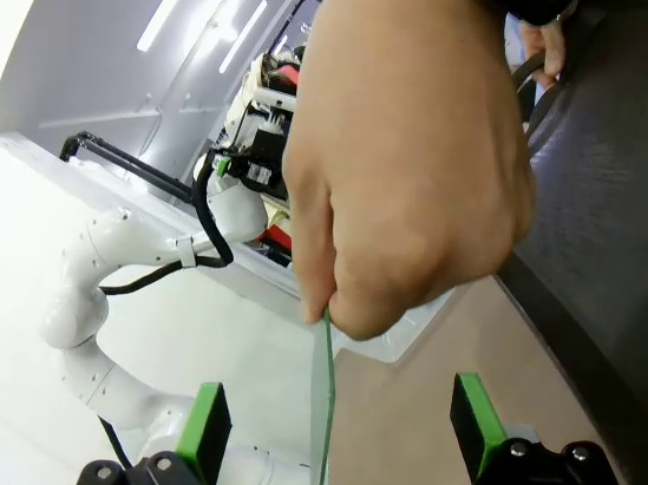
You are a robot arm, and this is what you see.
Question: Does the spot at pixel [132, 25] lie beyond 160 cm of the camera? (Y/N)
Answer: Y

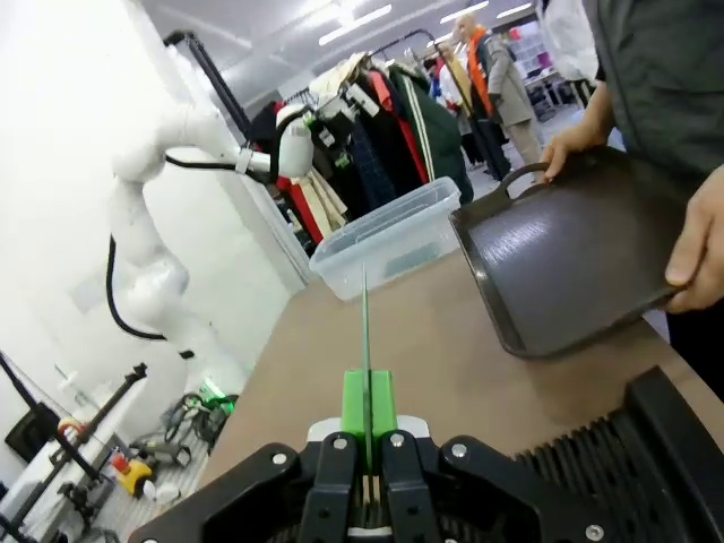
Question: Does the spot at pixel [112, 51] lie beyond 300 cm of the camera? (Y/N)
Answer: N

